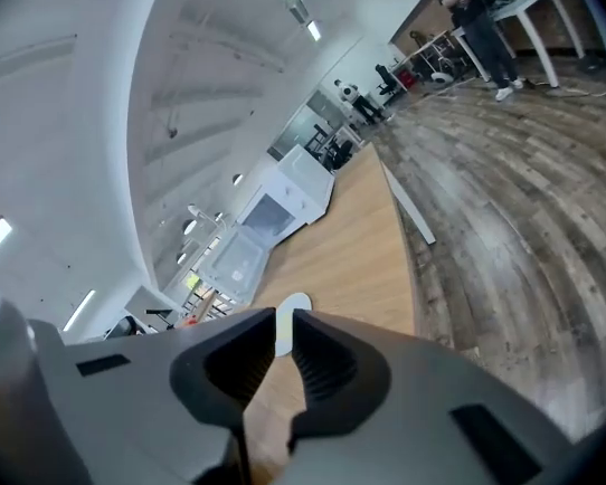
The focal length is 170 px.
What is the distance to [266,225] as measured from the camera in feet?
3.127

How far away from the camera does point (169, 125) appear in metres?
1.922

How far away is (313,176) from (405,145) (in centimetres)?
218.9

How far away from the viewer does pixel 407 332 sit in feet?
0.586

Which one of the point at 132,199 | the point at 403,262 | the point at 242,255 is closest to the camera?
the point at 403,262

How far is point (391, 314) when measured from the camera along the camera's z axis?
212mm

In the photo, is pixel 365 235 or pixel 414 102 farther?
pixel 414 102

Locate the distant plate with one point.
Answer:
(294,305)

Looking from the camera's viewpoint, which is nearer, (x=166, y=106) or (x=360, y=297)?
(x=360, y=297)

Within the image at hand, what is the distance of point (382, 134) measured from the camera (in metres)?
2.941

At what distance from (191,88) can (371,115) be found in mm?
4242

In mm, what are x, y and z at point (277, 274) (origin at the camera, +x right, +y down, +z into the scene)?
(-95, 123, 638)

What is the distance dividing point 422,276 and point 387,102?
5.531 meters

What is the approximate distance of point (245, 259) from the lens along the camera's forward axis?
0.754 metres

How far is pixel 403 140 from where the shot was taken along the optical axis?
83.58 inches

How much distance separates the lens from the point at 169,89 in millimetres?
1737

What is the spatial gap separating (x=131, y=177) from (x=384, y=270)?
80.27 inches

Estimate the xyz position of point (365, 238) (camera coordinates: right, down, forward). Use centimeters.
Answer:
(13.6, -0.8, 36.5)
